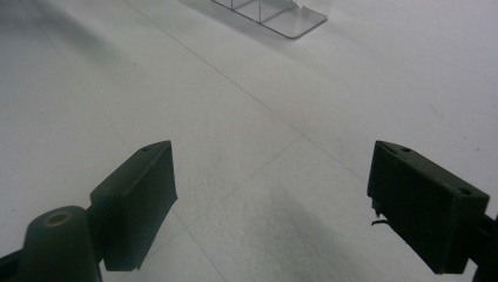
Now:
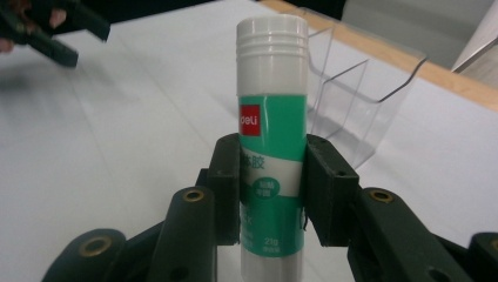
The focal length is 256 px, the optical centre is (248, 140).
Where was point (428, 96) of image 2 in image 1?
out of view
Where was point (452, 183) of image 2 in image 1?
[400, 37]
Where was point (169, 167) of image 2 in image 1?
[123, 48]
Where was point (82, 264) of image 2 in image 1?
on the gripper
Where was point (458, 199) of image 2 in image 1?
[403, 47]
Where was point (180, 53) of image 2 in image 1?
out of view
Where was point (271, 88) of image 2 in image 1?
out of view
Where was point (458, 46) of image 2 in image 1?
out of view
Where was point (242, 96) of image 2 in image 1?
out of view
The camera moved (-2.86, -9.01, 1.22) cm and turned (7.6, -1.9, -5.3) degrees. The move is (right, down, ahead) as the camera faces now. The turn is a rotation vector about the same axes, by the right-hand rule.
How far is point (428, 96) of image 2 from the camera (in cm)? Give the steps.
Same point in image 1: out of view, so can't triangulate
Depth by eye: about 32.2 cm
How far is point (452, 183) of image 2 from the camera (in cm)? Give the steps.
Same point in image 1: (400, 37)
Lens distortion: small
Corrected for the turn = (400, 37) rotated by (-7.6, 1.9, 5.3) degrees = (413, 87)
Parallax in y = 87 - 183 = -96 px
Pixels from centre = 87 - 140 = -53 px
Depth = (focal length * move down - pixels from centre * move ahead) / parallax = (256 * (-9.01) - (-53) * 1.22) / (-96) = (-2306.56 - (-64.66)) / (-96) = -2241.9 / (-96) = 23.4 cm
